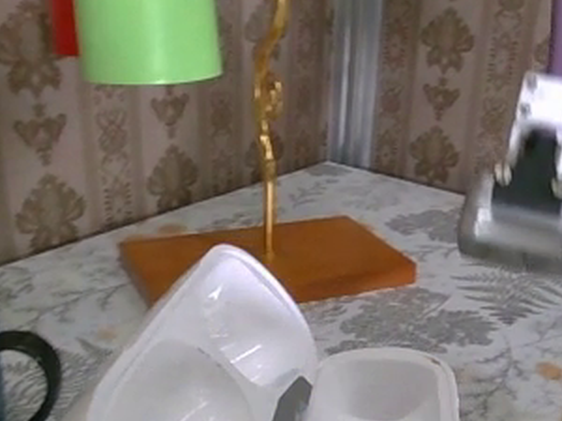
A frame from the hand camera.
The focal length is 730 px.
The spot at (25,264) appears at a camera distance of 60.4 cm.
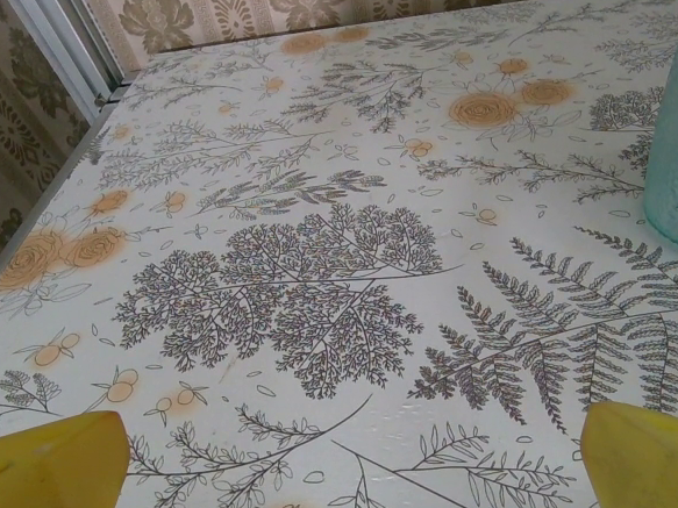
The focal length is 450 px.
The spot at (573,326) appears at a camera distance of 17.4 cm.
